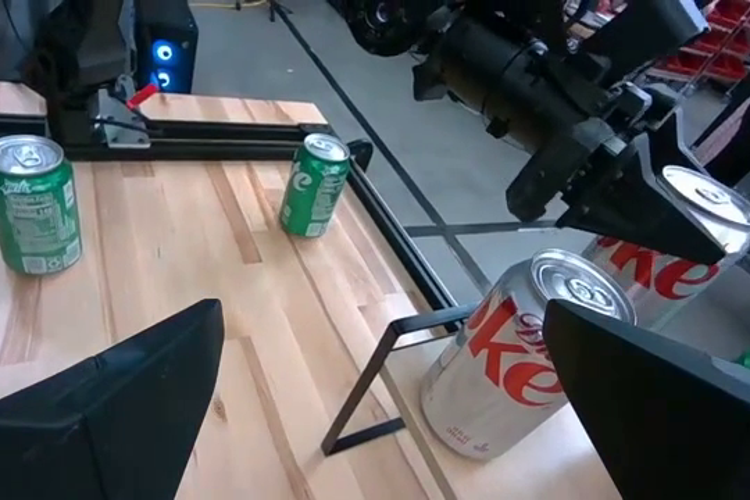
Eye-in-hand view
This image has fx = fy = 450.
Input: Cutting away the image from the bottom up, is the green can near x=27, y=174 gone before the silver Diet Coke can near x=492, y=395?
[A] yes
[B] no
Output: [B] no
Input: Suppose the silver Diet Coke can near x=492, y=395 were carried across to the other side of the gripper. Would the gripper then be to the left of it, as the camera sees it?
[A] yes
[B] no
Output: [B] no
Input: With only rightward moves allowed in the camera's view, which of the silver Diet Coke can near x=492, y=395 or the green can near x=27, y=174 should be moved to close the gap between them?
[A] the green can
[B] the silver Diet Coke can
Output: [A] the green can
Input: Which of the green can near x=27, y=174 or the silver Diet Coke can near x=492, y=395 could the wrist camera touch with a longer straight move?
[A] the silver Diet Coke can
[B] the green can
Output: [B] the green can
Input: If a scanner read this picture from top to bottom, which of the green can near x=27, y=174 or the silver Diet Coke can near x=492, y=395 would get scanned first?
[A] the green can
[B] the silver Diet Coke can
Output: [A] the green can
